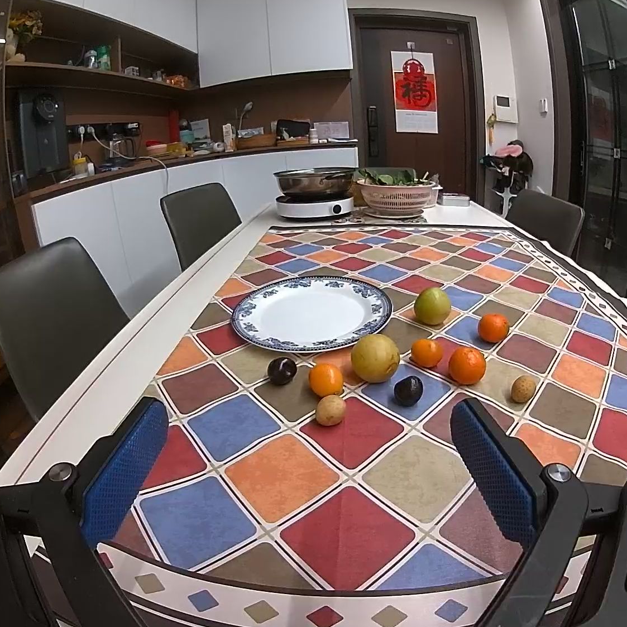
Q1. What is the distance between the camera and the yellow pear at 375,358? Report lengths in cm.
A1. 31.8

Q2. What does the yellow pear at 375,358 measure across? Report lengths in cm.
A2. 4.8

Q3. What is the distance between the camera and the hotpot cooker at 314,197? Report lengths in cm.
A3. 101.4

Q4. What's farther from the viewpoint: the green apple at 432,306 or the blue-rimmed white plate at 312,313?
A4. blue-rimmed white plate

